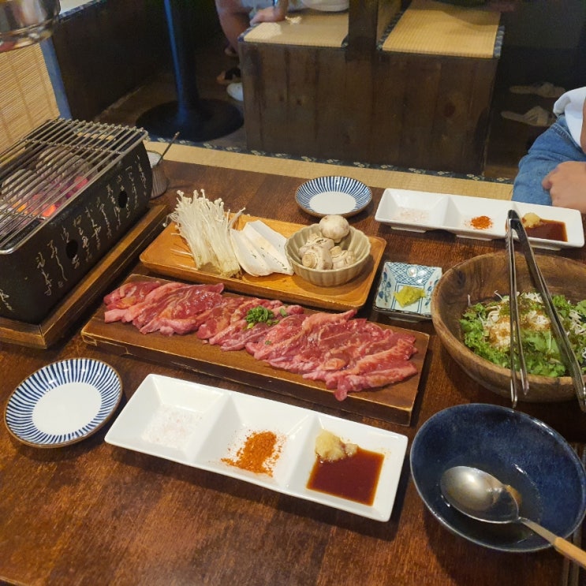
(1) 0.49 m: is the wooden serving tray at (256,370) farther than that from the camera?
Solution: Yes.
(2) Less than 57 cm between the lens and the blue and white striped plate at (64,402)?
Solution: No.
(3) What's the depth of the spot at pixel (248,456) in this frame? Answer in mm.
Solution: ~731 mm.
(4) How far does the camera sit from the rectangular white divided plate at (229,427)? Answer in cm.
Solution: ~75.2 cm.
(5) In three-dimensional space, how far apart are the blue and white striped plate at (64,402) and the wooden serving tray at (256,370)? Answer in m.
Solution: ~0.186 m.
